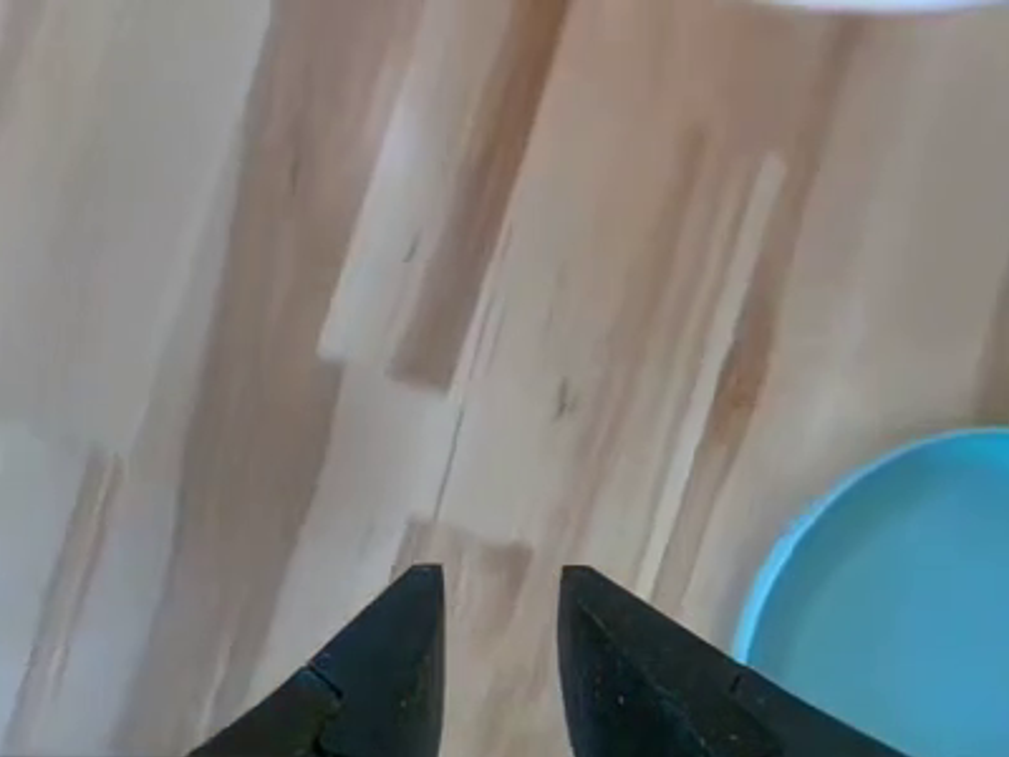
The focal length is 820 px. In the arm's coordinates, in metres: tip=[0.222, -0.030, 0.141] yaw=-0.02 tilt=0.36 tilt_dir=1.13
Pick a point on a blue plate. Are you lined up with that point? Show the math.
Blue plate: pixel (977, 604)
Going straight down, the gripper lands at: (395, 512)
Offset right in the image ≈ 0.215 m
Offset up in the image ≈ -0.037 m
Image right, in the arm's axes = (cos(yaw), sin(yaw)) = (cos(-0.02), sin(-0.02)) = (1.000, -0.020)
Image up, in the arm's axes = (-sin(yaw), cos(yaw)) = (0.020, 1.000)
Move = offset right × image right + offset up × image up = 0.215 × (1.000, -0.020) + (-0.037) × (0.020, 1.000) = (0.214, -0.041) m
New position = tip + move = (0.222, -0.030) + (0.214, -0.041) = (0.436, -0.071) m
Length of the move = √(0.214² + (-0.041)²) = 0.218 m
Lined up (within 0.02 m)? 0.218 ≥ 0.02, so no
